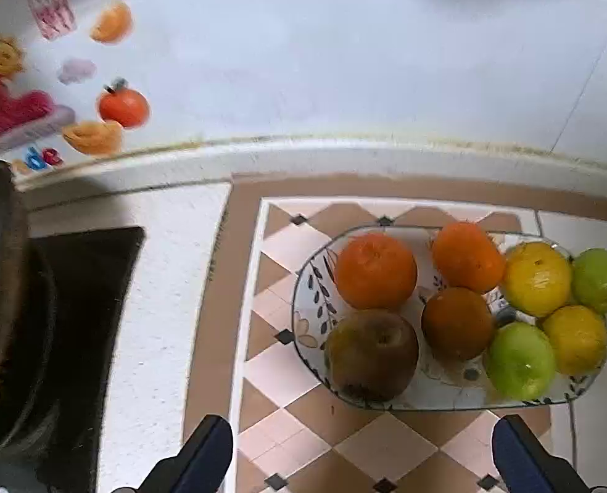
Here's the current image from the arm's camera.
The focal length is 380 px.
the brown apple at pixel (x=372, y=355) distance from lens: 0.229 meters
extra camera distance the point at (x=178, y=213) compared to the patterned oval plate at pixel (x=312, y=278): 0.091 meters
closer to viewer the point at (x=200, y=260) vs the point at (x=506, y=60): the point at (x=506, y=60)
